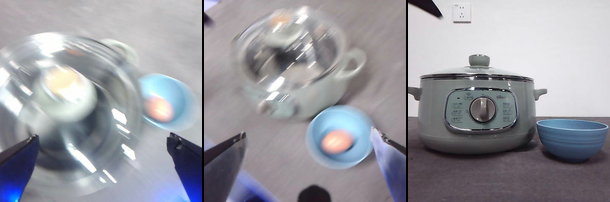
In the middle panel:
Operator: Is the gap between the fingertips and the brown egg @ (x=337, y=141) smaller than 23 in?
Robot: yes
